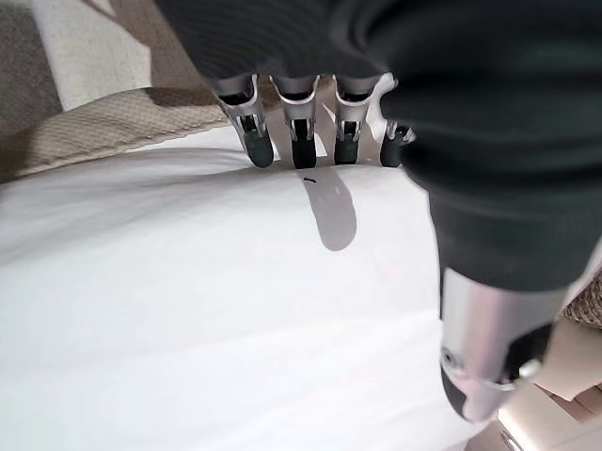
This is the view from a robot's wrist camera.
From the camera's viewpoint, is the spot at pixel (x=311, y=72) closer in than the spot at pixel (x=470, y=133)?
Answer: No
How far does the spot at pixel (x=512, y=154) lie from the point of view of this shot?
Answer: 6.1 centimetres
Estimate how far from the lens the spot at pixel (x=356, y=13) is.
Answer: 6.6 centimetres
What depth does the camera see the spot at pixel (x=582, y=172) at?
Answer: 6.0 centimetres
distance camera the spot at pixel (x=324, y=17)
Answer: 7.1 centimetres
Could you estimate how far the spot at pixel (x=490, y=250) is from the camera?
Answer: 7.9 centimetres
